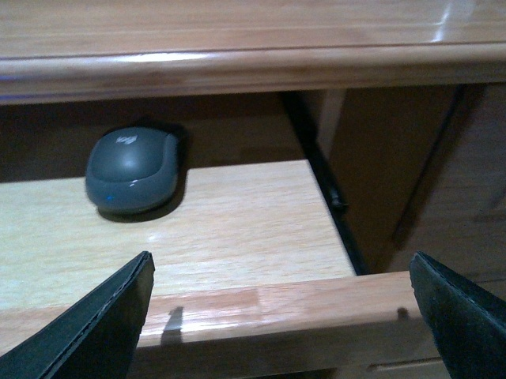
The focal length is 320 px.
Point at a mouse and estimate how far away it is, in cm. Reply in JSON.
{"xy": [134, 180], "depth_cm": 17.7}
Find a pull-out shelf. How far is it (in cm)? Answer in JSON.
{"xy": [237, 222], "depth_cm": 19.0}
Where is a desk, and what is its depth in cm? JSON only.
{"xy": [237, 32], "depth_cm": 20.9}
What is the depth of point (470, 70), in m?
0.20
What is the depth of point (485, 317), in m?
0.07
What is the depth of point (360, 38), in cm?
20.2
